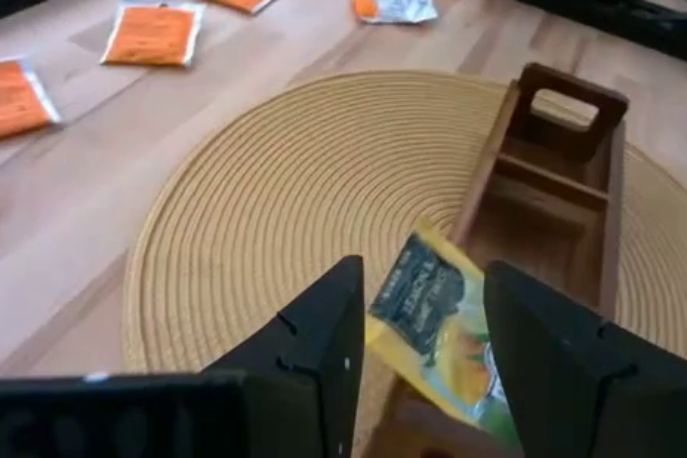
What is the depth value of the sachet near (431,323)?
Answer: 17.3 cm
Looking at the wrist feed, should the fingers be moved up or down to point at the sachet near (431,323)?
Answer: down
